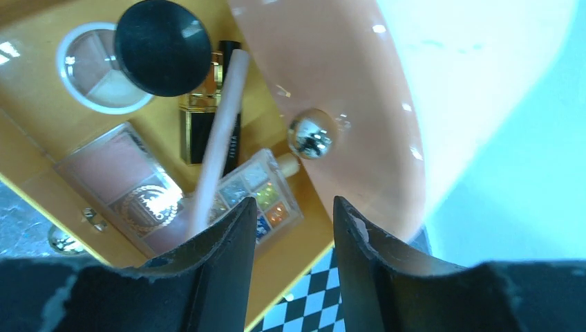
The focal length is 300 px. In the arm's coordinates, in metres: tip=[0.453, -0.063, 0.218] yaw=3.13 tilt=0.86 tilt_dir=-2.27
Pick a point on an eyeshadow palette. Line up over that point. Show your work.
Eyeshadow palette: pixel (255, 181)
Spot straight below the gripper: (229, 172)
Offset right in the image ≈ 0.019 m
Offset up in the image ≈ -0.011 m
Image right, in the arm's axes = (cos(yaw), sin(yaw)) = (cos(3.13), sin(3.13)) = (-1.000, 0.012)
Image up, in the arm's axes = (-sin(yaw), cos(yaw)) = (-0.012, -1.000)
Move = offset right × image right + offset up × image up = 0.019 × (-1.000, 0.012) + (-0.011) × (-0.012, -1.000) = (-0.019, 0.011) m
New position = tip + move = (0.453, -0.063) + (-0.019, 0.011) = (0.434, -0.052) m
Length of the move = √((-0.019)² + 0.011²) = 0.022 m
Already lined up (within 0.02 m)? 0.022 ≥ 0.02, so no
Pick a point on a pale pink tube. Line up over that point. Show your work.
Pale pink tube: pixel (229, 107)
Spot straight below the gripper: (229, 172)
Offset right in the image ≈ 0.002 m
Offset up in the image ≈ 0.044 m
Image right, in the arm's axes = (cos(yaw), sin(yaw)) = (cos(3.13), sin(3.13)) = (-1.000, 0.012)
Image up, in the arm's axes = (-sin(yaw), cos(yaw)) = (-0.012, -1.000)
Move = offset right × image right + offset up × image up = 0.002 × (-1.000, 0.012) + 0.044 × (-0.012, -1.000) = (-0.003, -0.044) m
New position = tip + move = (0.453, -0.063) + (-0.003, -0.044) = (0.450, -0.107) m
Length of the move = √((-0.003)² + (-0.044)²) = 0.044 m
Already lined up (within 0.02 m)? 0.044 ≥ 0.02, so no
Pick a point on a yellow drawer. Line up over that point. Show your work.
Yellow drawer: pixel (50, 126)
Spot straight below the gripper: (229, 172)
Offset right in the image ≈ -0.093 m
Offset up in the image ≈ 0.037 m
Image right, in the arm's axes = (cos(yaw), sin(yaw)) = (cos(3.13), sin(3.13)) = (-1.000, 0.012)
Image up, in the arm's axes = (-sin(yaw), cos(yaw)) = (-0.012, -1.000)
Move = offset right × image right + offset up × image up = -0.093 × (-1.000, 0.012) + 0.037 × (-0.012, -1.000) = (0.093, -0.038) m
New position = tip + move = (0.453, -0.063) + (0.093, -0.038) = (0.546, -0.101) m
Length of the move = √(0.093² + (-0.038)²) = 0.100 m
Already lined up (within 0.02 m)? 0.100 ≥ 0.02, so no
